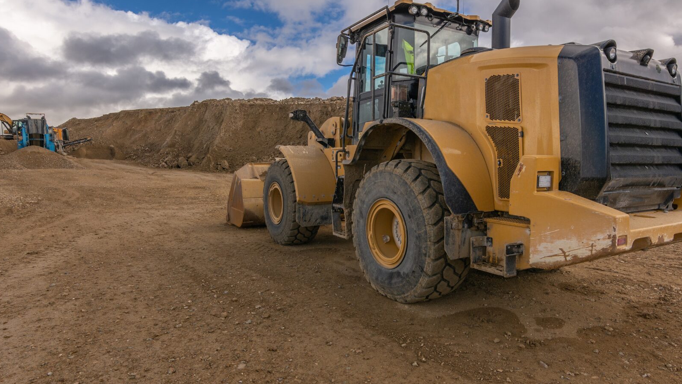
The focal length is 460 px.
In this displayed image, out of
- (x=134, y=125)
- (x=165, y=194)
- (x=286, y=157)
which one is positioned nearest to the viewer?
(x=286, y=157)

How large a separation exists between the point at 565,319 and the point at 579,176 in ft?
4.30

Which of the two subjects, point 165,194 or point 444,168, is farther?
point 165,194

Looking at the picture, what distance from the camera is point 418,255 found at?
3861 mm

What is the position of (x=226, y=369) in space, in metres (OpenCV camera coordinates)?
(-0.76, 1.18, 3.10)

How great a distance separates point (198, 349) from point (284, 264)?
8.17 feet

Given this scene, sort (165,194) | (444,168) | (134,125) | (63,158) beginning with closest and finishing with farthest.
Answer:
(444,168)
(165,194)
(63,158)
(134,125)

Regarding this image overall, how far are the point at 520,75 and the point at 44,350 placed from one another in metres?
4.09

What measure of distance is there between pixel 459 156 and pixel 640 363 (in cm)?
191

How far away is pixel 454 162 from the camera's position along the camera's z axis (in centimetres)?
364

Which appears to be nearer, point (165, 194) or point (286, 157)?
point (286, 157)

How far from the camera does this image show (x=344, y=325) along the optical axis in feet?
12.6

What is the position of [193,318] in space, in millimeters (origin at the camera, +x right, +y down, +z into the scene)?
(-1265, 1090, 4024)

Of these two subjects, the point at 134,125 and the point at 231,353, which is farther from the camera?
the point at 134,125

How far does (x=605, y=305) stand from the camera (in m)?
4.17

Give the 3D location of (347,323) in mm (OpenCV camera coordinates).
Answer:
(57, 1101, 3886)

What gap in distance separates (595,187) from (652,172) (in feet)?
2.46

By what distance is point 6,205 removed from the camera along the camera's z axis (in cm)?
1102

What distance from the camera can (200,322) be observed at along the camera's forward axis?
12.9 feet

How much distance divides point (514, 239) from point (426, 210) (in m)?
0.72

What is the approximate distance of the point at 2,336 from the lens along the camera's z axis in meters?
3.68

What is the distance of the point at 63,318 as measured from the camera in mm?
4034

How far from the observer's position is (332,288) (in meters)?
4.82
